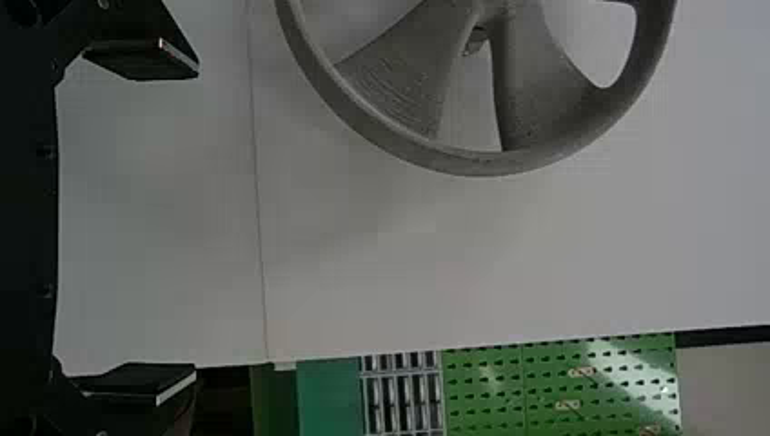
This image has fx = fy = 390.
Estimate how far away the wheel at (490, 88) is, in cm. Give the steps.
True span ≈ 23.1 cm
Edge pixels: (315, 88), (643, 88)
Span in the image = 643 - 315 = 328 px
Depth = focal length × true span / span in the image = 390 × 23.1 / 328 = 27.5 cm
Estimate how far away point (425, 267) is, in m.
0.363
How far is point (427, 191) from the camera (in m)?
0.365
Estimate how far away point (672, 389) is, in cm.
122.4
